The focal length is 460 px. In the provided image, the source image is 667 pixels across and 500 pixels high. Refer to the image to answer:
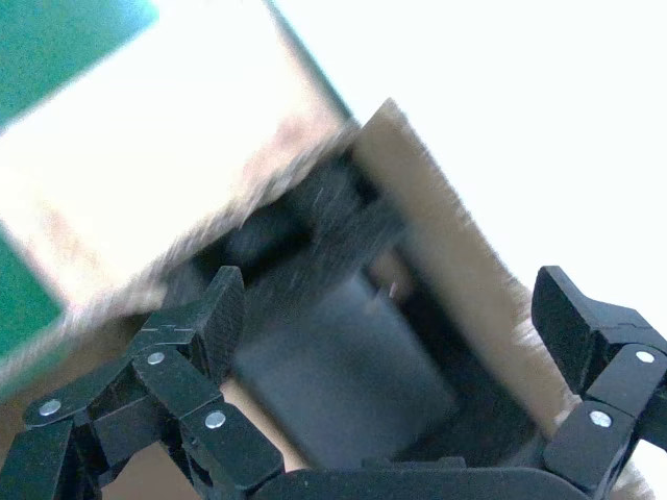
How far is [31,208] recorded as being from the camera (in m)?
0.38

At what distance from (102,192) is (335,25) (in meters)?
0.23

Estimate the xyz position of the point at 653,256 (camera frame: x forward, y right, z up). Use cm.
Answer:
(45.1, 33.1, -0.7)

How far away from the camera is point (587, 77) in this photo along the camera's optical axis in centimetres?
38.9

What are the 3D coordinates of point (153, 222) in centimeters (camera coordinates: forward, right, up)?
(39.4, -15.3, 2.4)

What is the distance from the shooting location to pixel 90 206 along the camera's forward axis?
38.6 cm

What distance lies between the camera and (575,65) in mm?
386

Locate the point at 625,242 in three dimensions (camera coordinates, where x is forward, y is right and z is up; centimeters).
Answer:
(44.3, 29.5, 0.8)

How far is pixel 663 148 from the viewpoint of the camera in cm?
41.3

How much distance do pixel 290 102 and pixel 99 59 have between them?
14.8 centimetres

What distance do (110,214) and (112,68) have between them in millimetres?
116

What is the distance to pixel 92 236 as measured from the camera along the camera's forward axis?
0.39 m

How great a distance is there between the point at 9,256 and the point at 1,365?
108 millimetres

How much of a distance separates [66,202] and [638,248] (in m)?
0.54

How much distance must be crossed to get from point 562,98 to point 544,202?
0.307 feet

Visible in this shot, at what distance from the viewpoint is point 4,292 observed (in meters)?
0.40

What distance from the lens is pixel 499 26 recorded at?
37.3 centimetres

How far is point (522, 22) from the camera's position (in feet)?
1.23
